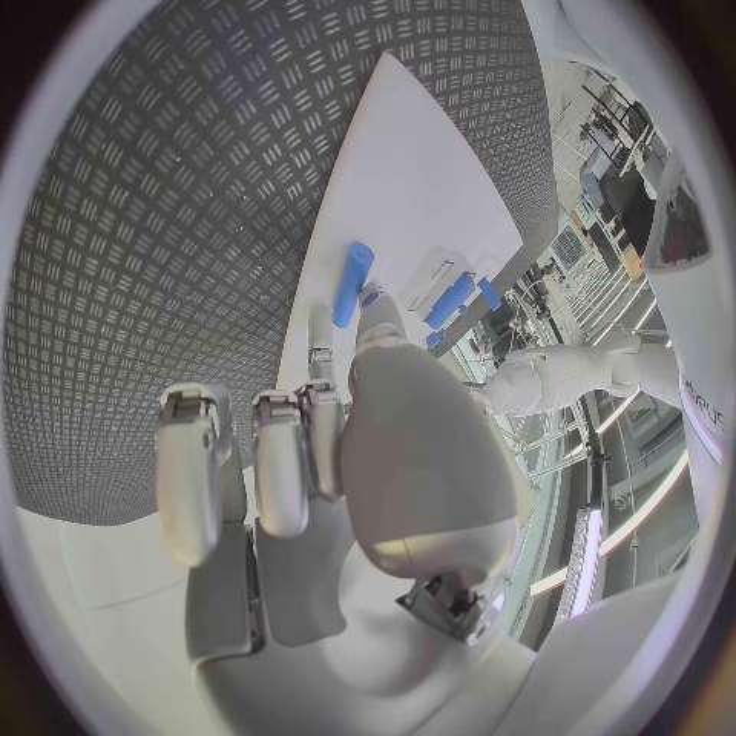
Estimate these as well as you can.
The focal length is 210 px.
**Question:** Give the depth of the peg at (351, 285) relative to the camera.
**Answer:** 12.2cm

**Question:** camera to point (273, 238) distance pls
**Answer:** 8.6cm

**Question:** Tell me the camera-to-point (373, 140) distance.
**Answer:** 6.9cm

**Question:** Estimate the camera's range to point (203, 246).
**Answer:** 6.6cm

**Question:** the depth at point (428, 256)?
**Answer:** 16.1cm

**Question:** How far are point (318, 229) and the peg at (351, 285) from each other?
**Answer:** 3.6cm

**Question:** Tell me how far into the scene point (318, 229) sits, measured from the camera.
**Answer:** 9.3cm

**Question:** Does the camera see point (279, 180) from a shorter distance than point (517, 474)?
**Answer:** yes

